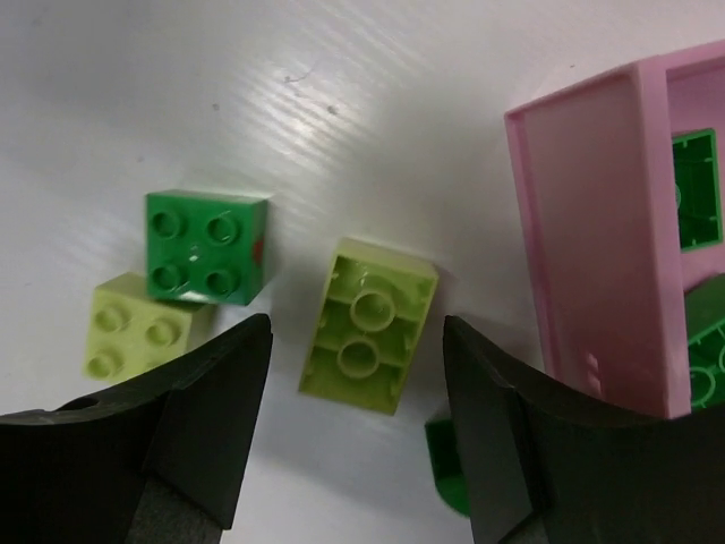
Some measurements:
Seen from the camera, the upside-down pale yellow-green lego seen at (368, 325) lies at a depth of 13.3 cm.
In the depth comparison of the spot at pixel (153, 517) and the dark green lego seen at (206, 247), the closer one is the spot at pixel (153, 517).
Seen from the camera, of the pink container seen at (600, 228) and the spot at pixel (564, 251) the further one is the spot at pixel (564, 251).
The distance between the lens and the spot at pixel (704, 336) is 12.9 cm.
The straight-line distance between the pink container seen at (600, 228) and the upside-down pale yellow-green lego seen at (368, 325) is 6.8 cm.
